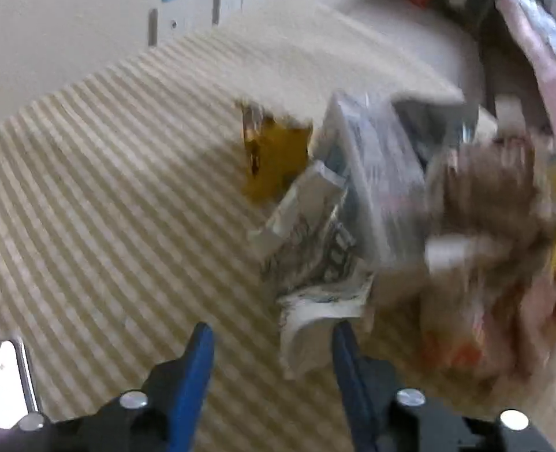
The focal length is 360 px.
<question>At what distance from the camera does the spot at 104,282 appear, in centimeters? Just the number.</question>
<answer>16.3</answer>
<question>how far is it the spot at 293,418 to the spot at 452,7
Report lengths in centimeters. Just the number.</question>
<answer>252.1</answer>
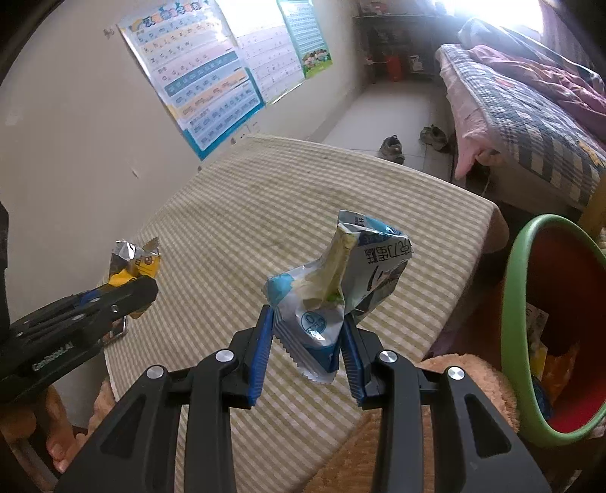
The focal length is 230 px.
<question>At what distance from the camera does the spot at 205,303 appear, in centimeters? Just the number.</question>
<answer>26.3</answer>
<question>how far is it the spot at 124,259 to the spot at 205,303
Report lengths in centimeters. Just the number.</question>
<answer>14.3</answer>
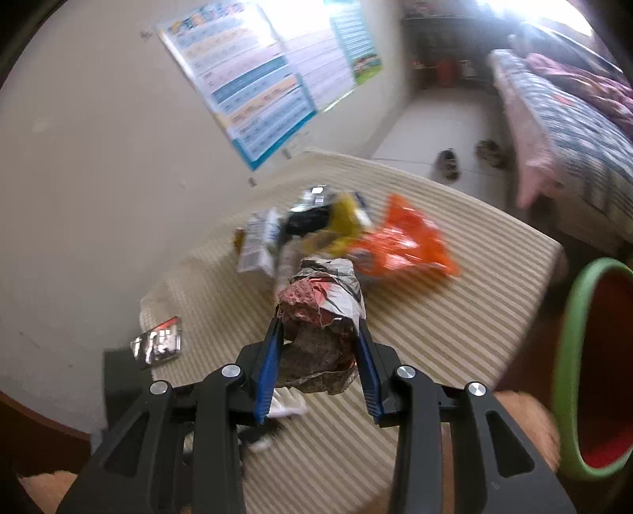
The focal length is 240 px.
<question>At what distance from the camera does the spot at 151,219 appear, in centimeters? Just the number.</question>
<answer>49.6</answer>
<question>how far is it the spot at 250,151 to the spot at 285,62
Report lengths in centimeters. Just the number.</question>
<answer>37.7</answer>
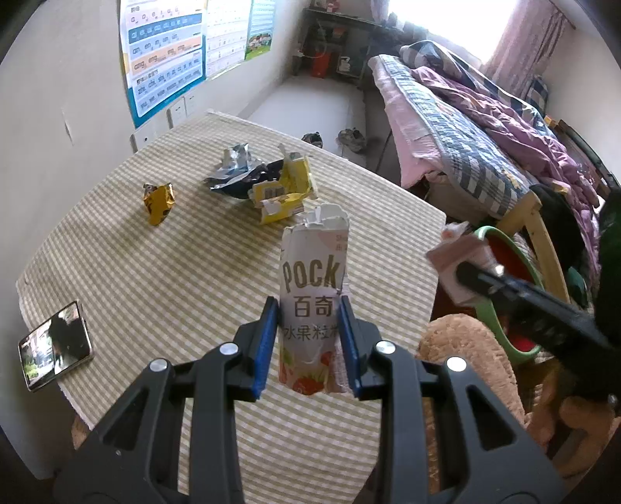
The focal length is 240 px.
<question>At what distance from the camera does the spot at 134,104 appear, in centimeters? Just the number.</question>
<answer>41.4</answer>
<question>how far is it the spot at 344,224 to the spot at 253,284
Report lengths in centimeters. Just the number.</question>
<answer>16.1</answer>
